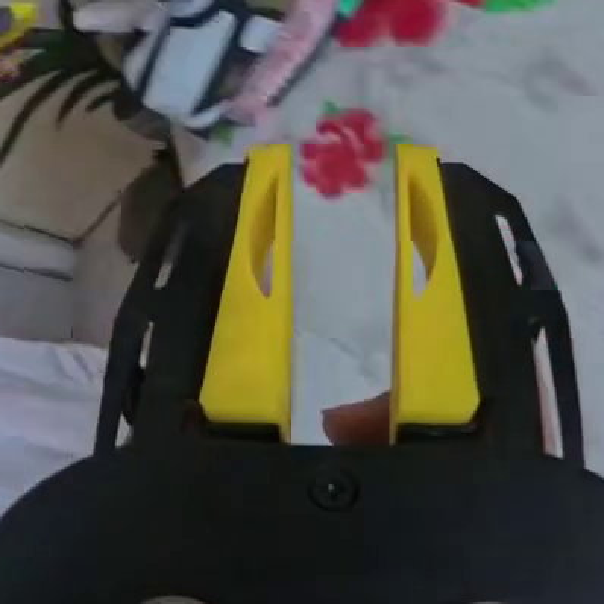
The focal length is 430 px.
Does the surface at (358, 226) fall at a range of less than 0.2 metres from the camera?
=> No.
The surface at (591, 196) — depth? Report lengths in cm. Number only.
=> 24.0
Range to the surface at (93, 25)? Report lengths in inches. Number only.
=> 11.0
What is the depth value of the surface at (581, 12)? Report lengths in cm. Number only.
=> 23.3
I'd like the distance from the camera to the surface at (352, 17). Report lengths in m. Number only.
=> 0.349
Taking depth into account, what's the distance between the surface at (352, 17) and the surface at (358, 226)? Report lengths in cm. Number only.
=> 21.5
